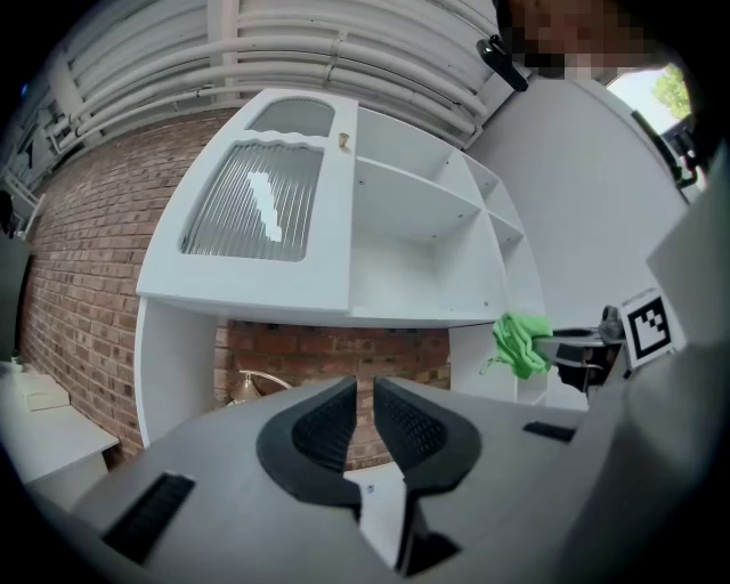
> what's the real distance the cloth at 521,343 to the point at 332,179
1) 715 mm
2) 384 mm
2) 384 mm
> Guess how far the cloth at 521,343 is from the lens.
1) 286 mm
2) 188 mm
2) 188 mm
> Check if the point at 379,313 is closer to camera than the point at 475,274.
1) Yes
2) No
1) Yes
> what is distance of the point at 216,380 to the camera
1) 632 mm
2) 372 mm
2) 372 mm
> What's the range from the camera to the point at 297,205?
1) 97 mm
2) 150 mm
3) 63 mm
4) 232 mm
4) 232 mm
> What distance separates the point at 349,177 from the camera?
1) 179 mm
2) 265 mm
2) 265 mm
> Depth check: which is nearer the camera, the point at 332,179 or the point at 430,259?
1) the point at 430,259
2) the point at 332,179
2) the point at 332,179
